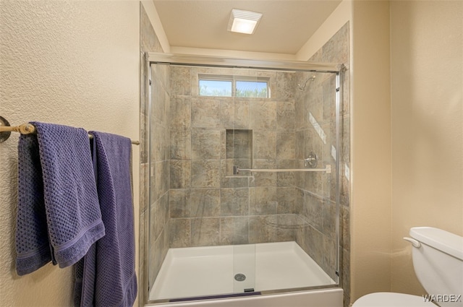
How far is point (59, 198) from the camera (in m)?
0.45
